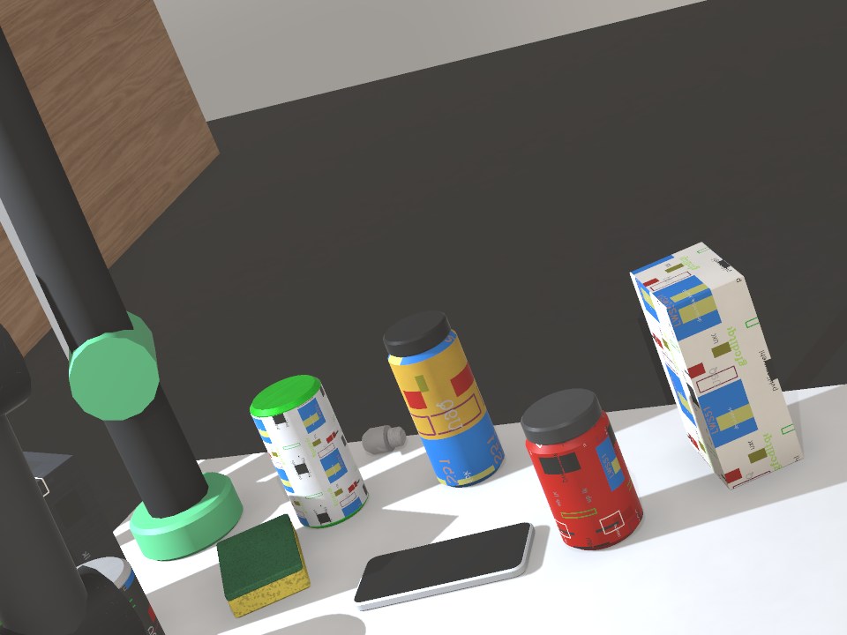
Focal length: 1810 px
Point x=375, y=421 vs the phone @ x=445, y=566, which is nearer the lens? phone @ x=445, y=566
What's the length of the vector from the box @ x=717, y=364 to the phone @ x=445, y=566 (m)? Round it. Digits only. 0.3
I'd like to know the distance between the plug @ x=383, y=439 and the sponge @ x=262, y=565. In m, please. Round it. Digits only. 0.2
Point x=418, y=538 is less than 0.77 m from camera, true? Reply YES or NO. NO
